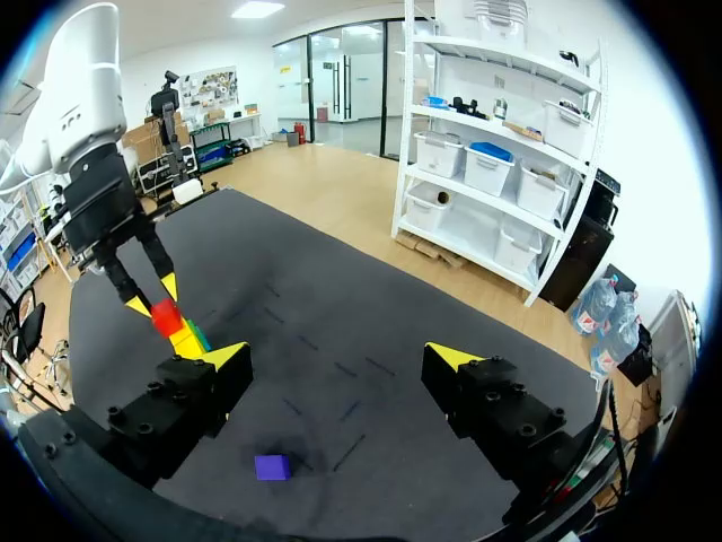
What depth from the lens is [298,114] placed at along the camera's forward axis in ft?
11.856

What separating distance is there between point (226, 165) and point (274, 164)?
2.916ft

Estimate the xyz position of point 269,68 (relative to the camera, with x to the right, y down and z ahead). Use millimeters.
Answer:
(-1392, -3524, 3065)

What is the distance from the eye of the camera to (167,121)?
5.457 ft

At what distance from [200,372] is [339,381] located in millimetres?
248

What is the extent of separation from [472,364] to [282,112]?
485.3cm

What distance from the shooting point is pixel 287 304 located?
0.376 m

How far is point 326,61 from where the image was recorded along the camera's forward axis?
2.788 meters

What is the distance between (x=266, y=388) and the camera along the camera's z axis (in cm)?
26.7

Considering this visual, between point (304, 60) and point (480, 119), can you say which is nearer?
point (480, 119)

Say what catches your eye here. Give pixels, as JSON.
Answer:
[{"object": "purple cube", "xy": [271, 468]}]

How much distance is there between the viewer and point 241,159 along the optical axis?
10.782ft

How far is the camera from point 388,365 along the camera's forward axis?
0.972 ft

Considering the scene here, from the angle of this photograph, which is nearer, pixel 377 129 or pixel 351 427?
pixel 351 427

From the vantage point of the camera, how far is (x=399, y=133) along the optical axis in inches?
113.66

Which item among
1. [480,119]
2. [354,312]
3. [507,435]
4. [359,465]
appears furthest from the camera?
[480,119]

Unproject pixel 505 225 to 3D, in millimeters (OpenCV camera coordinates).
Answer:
(1012, -242, 1256)

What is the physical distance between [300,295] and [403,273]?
186 millimetres
